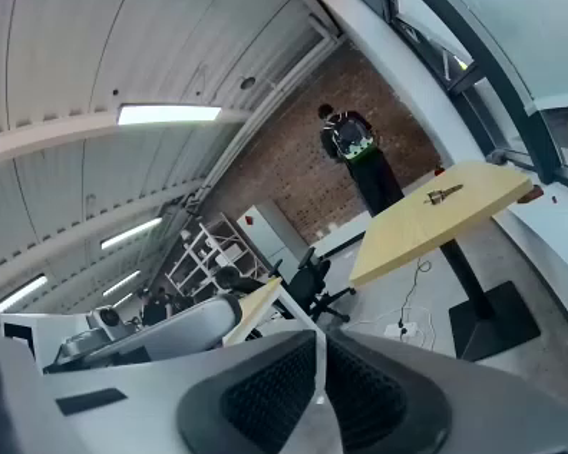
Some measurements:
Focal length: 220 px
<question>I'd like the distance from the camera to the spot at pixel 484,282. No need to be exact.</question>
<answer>3 ft</answer>
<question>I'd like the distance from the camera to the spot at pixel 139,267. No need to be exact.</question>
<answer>18 ft</answer>
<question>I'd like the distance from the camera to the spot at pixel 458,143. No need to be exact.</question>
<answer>5 ft</answer>
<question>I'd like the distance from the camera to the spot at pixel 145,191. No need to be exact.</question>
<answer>12 ft</answer>
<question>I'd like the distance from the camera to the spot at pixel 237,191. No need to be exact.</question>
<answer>14 ft</answer>
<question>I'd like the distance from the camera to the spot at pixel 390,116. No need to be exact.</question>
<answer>9 ft</answer>
